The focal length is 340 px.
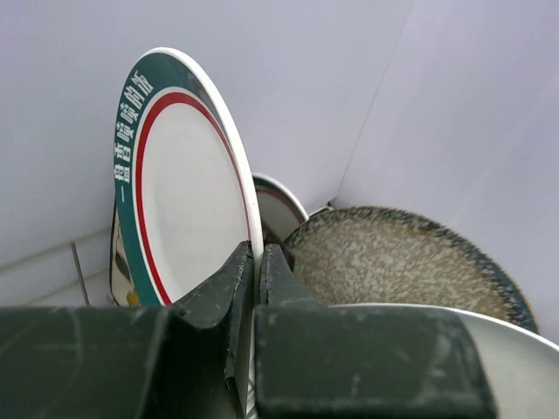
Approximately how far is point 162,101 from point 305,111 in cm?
38.2

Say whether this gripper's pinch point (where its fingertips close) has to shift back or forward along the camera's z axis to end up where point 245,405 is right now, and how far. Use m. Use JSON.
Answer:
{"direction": "back", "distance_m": 0.043}

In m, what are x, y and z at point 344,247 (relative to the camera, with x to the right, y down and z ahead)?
(0.076, 0.037, 0.364)

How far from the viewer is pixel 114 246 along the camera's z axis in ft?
1.353

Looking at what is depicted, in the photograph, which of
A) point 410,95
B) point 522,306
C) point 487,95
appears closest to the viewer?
point 522,306

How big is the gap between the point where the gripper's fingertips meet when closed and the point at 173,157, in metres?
0.098

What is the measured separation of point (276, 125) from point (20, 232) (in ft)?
1.142

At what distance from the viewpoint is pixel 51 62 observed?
272mm

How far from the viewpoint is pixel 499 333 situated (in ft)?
0.776

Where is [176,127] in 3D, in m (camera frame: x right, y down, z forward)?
(-0.056, -0.050, 0.198)

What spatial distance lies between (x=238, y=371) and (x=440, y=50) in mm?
644

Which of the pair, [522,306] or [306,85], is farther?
[306,85]

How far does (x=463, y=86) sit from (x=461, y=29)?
0.088 metres

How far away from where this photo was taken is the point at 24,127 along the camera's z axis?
11.25 inches

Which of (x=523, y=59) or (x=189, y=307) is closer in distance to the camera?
(x=189, y=307)

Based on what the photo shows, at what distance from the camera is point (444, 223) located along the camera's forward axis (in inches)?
26.16

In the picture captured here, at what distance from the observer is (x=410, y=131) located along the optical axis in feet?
2.131

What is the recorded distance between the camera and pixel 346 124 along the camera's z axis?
659 mm

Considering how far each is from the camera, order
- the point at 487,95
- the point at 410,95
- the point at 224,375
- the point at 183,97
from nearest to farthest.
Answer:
the point at 224,375
the point at 183,97
the point at 487,95
the point at 410,95

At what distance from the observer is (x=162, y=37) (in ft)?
1.057

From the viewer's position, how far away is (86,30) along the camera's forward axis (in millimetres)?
275

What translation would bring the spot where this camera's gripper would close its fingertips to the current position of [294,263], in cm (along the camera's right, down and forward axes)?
(3.1, 4.1, 24.8)

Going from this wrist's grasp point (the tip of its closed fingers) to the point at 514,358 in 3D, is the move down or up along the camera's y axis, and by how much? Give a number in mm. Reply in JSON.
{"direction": "down", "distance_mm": 83}

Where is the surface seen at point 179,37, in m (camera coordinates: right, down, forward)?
(-0.092, -0.172, 0.334)

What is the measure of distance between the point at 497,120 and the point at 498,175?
0.090m

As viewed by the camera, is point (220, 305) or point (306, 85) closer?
point (220, 305)

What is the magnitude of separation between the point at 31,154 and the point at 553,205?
69.9 cm
